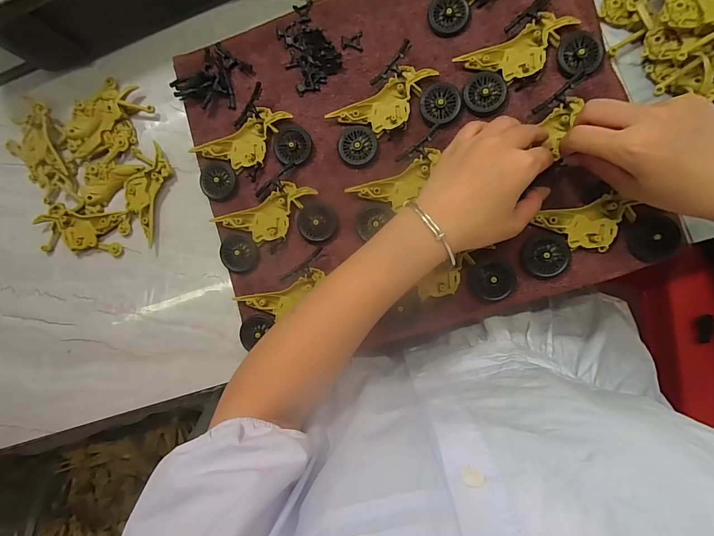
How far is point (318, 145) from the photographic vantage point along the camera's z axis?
36.2cm

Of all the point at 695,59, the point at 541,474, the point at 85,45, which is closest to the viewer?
the point at 541,474

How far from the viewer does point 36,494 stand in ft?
1.924

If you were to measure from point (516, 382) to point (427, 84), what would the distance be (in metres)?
0.267

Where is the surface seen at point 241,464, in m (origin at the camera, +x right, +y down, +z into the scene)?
(-0.069, 0.117, 0.223)

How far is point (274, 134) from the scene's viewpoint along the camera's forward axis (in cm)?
35.9

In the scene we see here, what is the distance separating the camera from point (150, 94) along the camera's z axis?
0.391 meters

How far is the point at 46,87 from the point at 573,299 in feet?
2.137

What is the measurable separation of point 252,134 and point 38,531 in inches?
27.92

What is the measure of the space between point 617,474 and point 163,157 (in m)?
0.430

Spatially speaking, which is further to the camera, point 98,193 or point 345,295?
point 98,193

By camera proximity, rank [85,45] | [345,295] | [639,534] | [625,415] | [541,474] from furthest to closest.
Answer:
[85,45], [345,295], [625,415], [541,474], [639,534]

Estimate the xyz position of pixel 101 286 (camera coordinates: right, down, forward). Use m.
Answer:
(-0.274, 0.020, 0.393)

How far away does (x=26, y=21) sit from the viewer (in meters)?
0.325

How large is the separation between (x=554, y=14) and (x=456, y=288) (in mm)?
254

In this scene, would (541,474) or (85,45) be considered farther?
(85,45)

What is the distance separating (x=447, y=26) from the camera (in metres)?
0.348

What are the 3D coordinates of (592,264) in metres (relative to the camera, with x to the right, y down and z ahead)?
(0.201, -0.004, 0.327)

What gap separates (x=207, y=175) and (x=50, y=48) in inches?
8.11

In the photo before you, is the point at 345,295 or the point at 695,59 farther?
the point at 695,59

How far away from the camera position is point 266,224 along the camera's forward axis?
0.359 m

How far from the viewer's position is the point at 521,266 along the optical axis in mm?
330

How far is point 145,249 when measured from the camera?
0.383m
